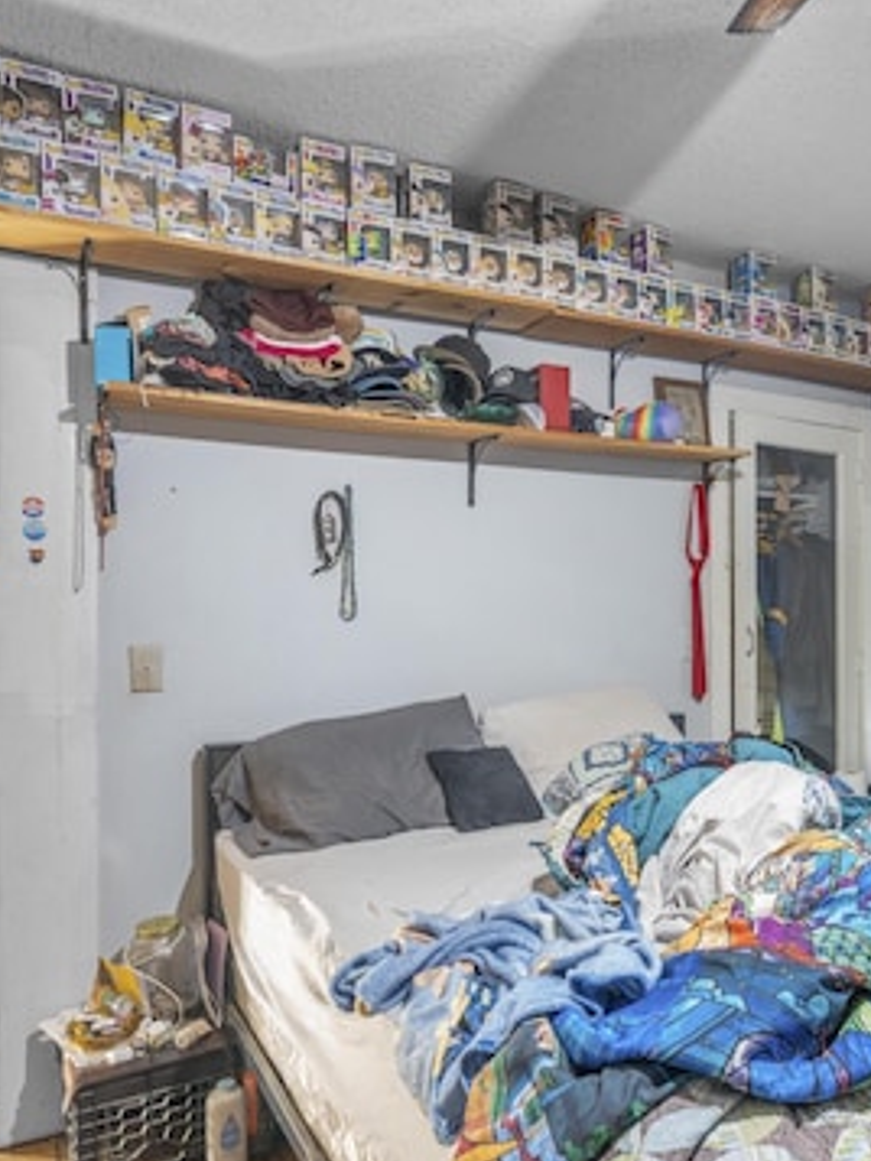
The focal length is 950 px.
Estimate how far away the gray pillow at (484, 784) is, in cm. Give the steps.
Opposite edges: (426, 754), (541, 818)
True size ≈ 35.4 cm
Apparent size = √((541 - 426)² + (818 - 754)²) = 132 px
Distance = focal length · true size / apparent size = 950 · 35.4 / 132 = 254.8 cm
